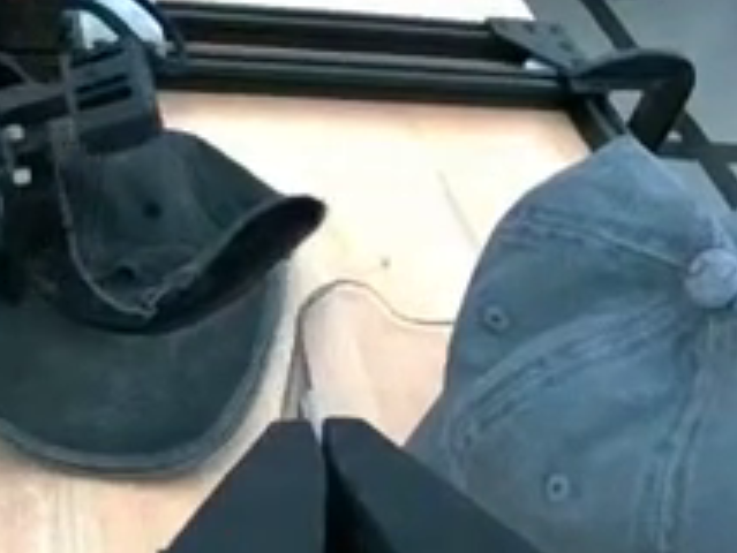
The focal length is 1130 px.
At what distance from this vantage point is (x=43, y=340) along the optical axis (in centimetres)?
48.5

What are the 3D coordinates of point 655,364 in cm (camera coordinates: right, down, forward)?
(7.9, 2.5, 33.0)

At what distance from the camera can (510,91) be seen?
0.771 meters

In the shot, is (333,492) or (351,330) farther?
(351,330)

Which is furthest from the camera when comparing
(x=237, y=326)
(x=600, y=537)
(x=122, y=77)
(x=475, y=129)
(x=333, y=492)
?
(x=475, y=129)

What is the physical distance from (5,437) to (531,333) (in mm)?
227

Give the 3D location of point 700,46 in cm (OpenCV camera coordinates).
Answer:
(79.9, -56.6, 288.2)

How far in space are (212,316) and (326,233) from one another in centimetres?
12.0

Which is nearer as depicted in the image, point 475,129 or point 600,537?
point 600,537

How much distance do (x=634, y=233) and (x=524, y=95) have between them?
0.441 meters

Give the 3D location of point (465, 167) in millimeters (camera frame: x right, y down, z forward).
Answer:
(57, -68, 710)

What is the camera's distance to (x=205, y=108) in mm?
680

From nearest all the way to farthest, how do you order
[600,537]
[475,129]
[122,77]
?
[600,537]
[122,77]
[475,129]

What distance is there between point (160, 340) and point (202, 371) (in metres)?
0.025

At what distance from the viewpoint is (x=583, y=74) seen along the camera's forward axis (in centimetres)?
78.0

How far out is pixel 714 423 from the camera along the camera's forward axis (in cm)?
31.3

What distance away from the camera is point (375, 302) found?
59.8 cm

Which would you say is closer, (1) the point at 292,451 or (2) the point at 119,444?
(1) the point at 292,451

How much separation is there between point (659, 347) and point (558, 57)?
1.632 feet

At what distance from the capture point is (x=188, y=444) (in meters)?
0.481

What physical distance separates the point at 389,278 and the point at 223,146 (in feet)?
0.432

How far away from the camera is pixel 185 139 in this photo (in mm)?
594

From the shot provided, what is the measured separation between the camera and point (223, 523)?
80 millimetres
